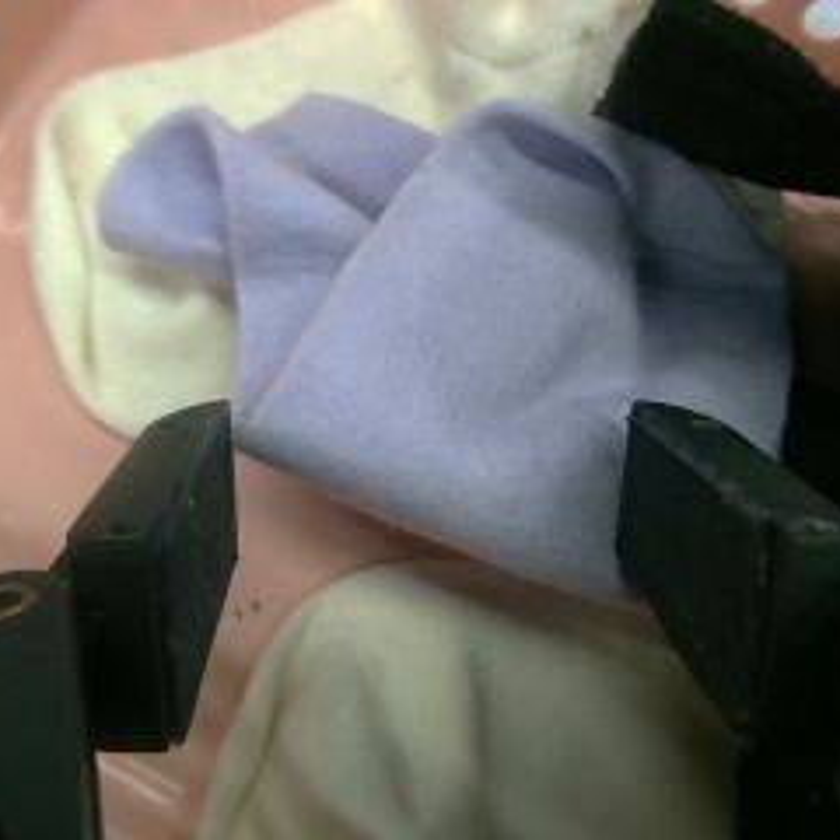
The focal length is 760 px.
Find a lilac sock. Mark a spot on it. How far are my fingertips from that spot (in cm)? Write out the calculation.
Where the fingertips would meet: pixel (429, 477), depth ~ 11.2 cm
Lilac sock: pixel (554, 288), depth ~ 10.3 cm
Forward = object depth - fingertip depth = 10.3 - 11.2 = -0.9 cm
Right of the fingertips ~ 1.6 cm
Down from the fingertips ~ -2.6 cm
Distance = sqrt(forward**2 + right**2 + down**2) = sqrt((-0.9)**2 + 1.6**2 + (-2.6)**2) = 3.2 cm
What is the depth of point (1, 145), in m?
0.148
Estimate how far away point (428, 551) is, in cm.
12.9
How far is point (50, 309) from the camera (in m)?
0.141
